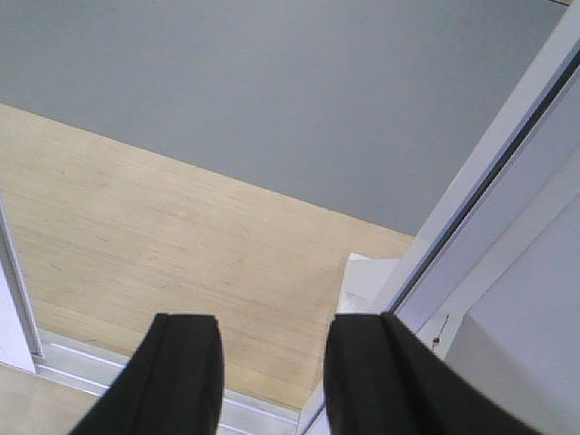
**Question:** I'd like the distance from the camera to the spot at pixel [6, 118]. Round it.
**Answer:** 53 inches.

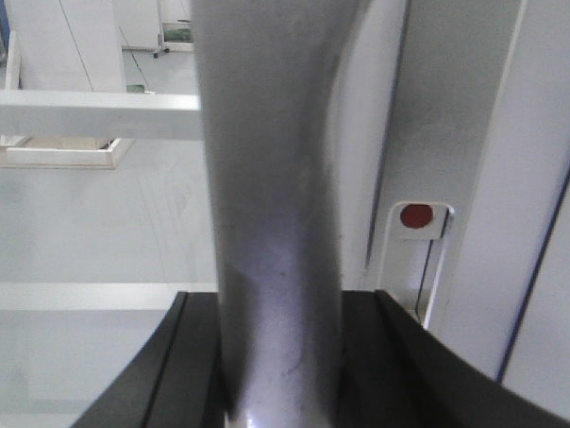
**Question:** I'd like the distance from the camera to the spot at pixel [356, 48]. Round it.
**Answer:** 7 inches.

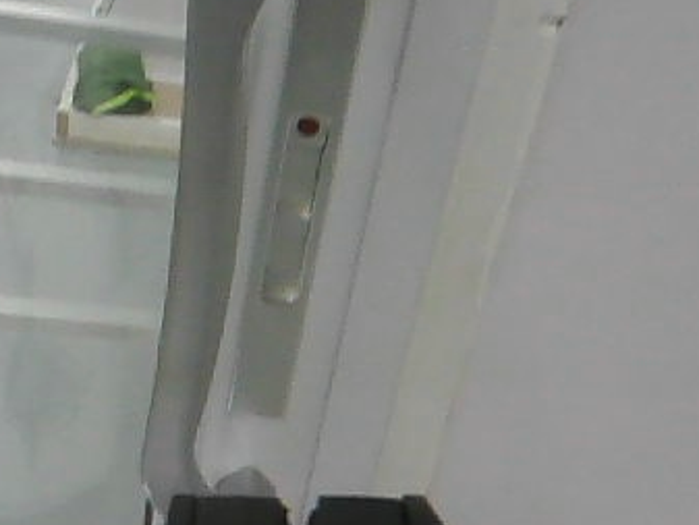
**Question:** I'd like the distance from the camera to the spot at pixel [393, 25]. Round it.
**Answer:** 15 inches.

